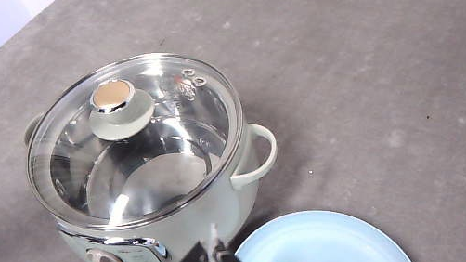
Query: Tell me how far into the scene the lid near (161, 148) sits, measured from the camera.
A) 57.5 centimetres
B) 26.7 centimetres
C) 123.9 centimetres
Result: A
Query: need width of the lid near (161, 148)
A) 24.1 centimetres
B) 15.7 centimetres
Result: A
